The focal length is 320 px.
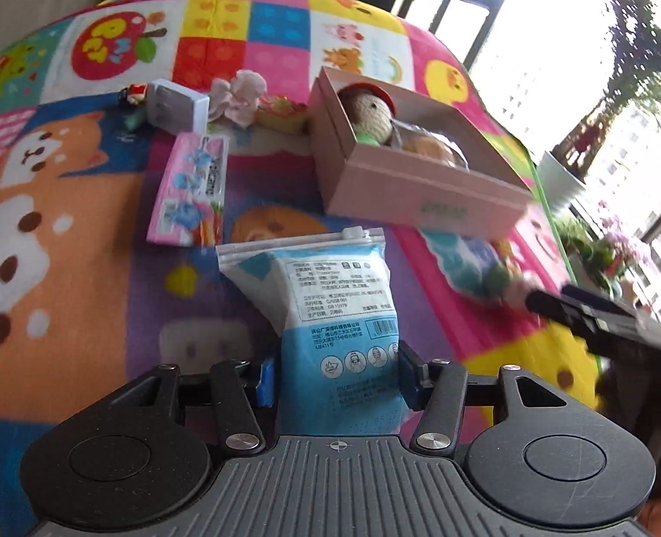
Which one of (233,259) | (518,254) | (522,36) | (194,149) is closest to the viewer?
(233,259)

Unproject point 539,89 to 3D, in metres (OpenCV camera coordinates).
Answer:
(1.530, -1.326, 1.742)

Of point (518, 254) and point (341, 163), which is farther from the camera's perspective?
point (518, 254)

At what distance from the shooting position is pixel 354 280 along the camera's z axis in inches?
5.30

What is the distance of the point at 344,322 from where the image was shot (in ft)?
0.40

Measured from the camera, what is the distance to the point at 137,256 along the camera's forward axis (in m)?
0.18

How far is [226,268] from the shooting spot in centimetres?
14.4

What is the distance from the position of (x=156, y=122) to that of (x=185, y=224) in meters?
0.17

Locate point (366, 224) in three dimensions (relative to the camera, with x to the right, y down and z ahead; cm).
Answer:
(2.9, -3.6, 26.3)

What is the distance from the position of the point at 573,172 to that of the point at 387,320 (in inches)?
67.81

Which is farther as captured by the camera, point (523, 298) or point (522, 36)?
point (522, 36)

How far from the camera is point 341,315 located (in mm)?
124

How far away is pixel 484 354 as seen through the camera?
21.2 centimetres

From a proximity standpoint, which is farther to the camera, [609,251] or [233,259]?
[609,251]

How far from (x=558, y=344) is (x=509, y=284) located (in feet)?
0.30

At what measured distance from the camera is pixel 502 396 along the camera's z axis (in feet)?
0.25

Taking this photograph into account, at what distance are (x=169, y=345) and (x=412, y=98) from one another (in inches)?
15.17

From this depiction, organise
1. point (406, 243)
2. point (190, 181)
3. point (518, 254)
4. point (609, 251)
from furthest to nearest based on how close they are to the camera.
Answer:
point (609, 251)
point (518, 254)
point (406, 243)
point (190, 181)

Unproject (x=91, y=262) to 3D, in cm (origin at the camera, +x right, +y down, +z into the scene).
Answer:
(-14.9, -0.3, 16.1)

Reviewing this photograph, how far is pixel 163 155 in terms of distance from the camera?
0.24 m

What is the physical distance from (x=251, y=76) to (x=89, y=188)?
198 mm

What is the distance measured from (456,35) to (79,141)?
10.287ft

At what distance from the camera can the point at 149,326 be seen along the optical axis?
0.500ft
